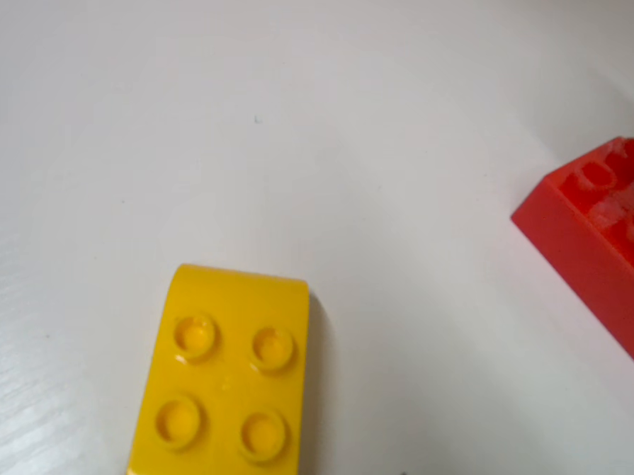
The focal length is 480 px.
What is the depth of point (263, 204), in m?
0.141
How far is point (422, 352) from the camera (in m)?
0.122
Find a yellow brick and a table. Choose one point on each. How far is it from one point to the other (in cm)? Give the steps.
Yellow brick: pixel (219, 418), depth ≈ 9.4 cm
Table: pixel (82, 124), depth ≈ 15.2 cm
Gap across the image ≈ 8.3 cm
Depth gap = 15.2 − 9.4 = 5.8 cm
Total distance = √(gap across the image² + depth gap²) = √(8.3² + 5.8²) = 10.1 cm
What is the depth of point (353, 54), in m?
0.175
